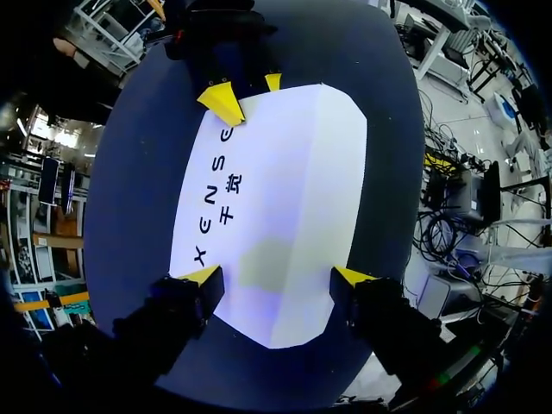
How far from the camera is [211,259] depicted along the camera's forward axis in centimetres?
12.4

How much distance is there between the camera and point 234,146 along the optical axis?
138mm

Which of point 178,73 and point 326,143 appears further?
point 178,73

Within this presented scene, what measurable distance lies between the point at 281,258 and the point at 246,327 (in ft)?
0.19

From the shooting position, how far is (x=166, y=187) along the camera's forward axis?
0.722 ft

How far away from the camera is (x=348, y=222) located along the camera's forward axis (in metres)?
0.12

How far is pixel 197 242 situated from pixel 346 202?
11.8cm

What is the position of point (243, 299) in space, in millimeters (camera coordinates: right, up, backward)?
(-22, -63, -105)

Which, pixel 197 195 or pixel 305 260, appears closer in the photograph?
pixel 305 260

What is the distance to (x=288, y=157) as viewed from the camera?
0.365 feet

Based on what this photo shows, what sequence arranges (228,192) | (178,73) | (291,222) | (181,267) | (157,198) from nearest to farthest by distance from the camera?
(291,222), (228,192), (181,267), (157,198), (178,73)

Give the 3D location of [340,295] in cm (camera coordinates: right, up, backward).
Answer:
(3.4, -5.1, -8.7)

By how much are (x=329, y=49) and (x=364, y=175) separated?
0.21m

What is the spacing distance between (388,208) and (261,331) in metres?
0.17

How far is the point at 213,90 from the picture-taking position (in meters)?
0.11

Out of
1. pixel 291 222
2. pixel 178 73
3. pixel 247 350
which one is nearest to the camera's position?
pixel 291 222

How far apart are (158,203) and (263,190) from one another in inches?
7.61

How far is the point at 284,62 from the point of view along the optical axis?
8.18 inches

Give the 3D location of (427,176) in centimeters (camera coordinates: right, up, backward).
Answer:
(81.3, 14.2, -73.4)

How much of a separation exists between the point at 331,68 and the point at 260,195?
8.53 inches

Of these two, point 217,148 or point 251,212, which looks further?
point 217,148

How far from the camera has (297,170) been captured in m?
0.11

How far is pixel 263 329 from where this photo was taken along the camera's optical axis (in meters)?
0.09
